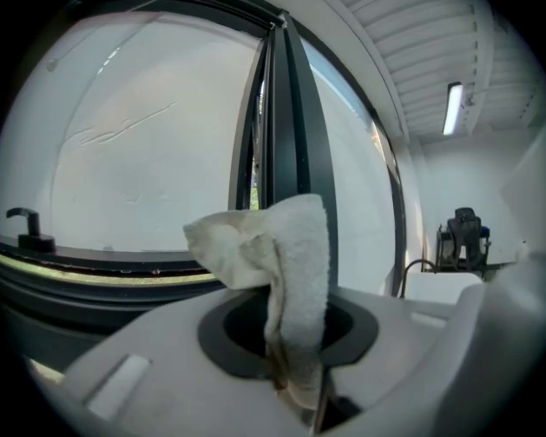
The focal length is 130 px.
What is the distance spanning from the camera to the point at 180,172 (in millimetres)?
161

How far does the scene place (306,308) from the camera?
6.7 cm

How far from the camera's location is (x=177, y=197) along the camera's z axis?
0.522ft

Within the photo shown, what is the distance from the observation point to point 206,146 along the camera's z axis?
18.0cm

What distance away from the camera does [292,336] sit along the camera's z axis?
65 mm

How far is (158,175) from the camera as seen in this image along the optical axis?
0.487 ft

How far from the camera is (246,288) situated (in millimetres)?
78

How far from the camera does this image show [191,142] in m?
0.168

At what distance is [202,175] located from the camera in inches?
6.98
